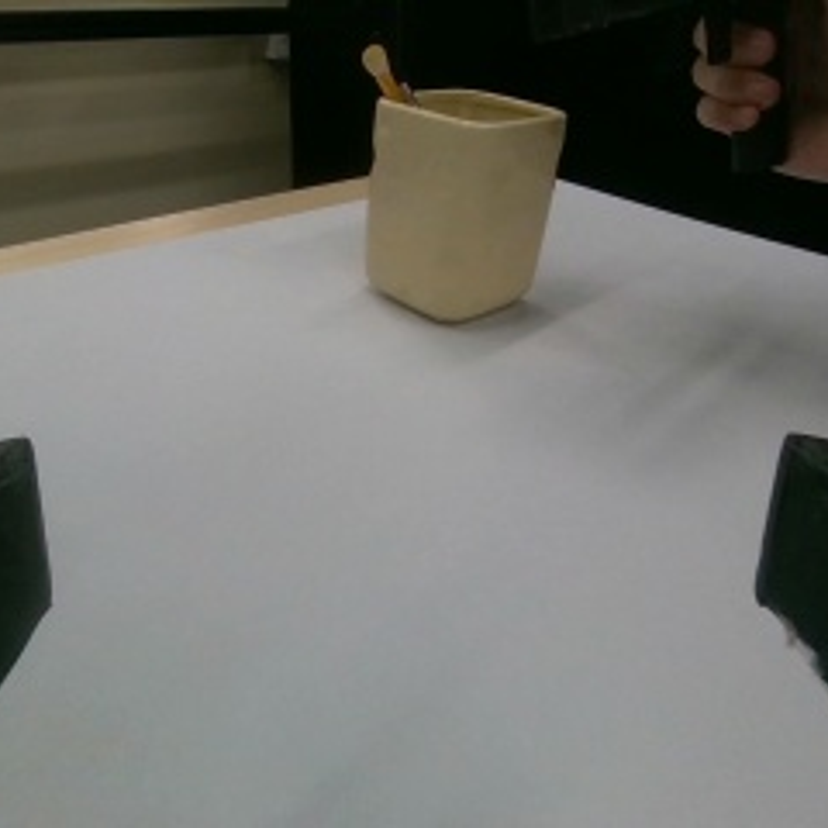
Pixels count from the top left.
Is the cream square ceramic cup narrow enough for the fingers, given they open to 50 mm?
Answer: no
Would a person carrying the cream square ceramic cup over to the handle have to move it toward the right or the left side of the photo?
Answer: right
